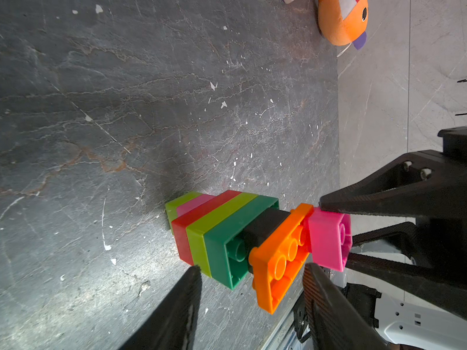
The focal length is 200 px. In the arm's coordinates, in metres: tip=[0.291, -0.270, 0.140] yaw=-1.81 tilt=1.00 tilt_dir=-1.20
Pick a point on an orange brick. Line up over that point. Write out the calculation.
Orange brick: pixel (280, 264)
Where the gripper would land: (250, 277)
Error right in the image ≈ 0.011 m
Error up in the image ≈ 0.005 m
Image right, in the arm's axes = (cos(yaw), sin(yaw)) = (cos(-1.81), sin(-1.81)) = (-0.237, -0.972)
Image up, in the arm's axes = (-sin(yaw), cos(yaw)) = (0.972, -0.237)
Move = error right * image right + error up * image up = 0.011 * (-0.237, -0.972) + 0.005 * (0.972, -0.237) = (0.002, -0.012) m
New position = tip + move = (0.291, -0.270) + (0.002, -0.012) = (0.293, -0.282) m
Length of the move = sqrt(0.002^2 + (-0.012)^2) = 0.012 m
Lined up already (within 0.02 m)? 0.012 < 0.02, so yes
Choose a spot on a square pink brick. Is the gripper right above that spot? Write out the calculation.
Square pink brick: pixel (330, 239)
Where the gripper would land: (250, 277)
Error right in the image ≈ 0.050 m
Error up in the image ≈ 0.009 m
Image right, in the arm's axes = (cos(yaw), sin(yaw)) = (cos(-1.81), sin(-1.81)) = (-0.237, -0.972)
Image up, in the arm's axes = (-sin(yaw), cos(yaw)) = (0.972, -0.237)
Move = error right * image right + error up * image up = 0.050 * (-0.237, -0.972) + 0.009 * (0.972, -0.237) = (-0.003, -0.051) m
New position = tip + move = (0.291, -0.270) + (-0.003, -0.051) = (0.288, -0.321) m
Length of the move = sqrt((-0.003)^2 + (-0.051)^2) = 0.051 m
Lined up (within 0.02 m)? 0.051 >= 0.02, so no
